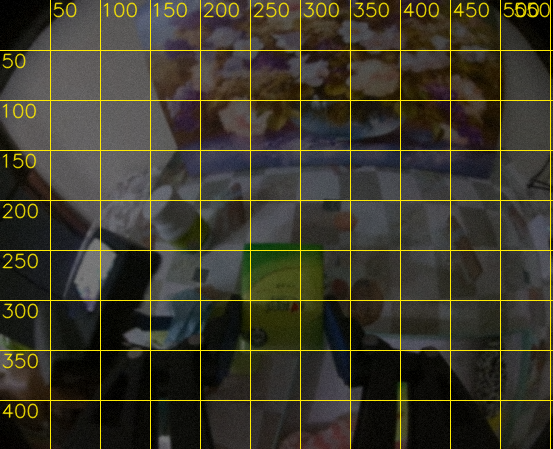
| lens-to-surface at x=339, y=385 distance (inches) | 6.8 |
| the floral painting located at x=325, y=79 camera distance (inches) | 8.8 |
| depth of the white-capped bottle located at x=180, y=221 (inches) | 9.4 |
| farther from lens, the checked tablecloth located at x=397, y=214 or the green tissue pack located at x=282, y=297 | checked tablecloth |
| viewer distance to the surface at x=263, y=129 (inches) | 11.9 |
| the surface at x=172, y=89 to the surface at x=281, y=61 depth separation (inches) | 1.8 |
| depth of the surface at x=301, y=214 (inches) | 11.4 |
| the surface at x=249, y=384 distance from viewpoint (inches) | 7.7 |
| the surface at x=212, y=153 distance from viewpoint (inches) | 13.8 |
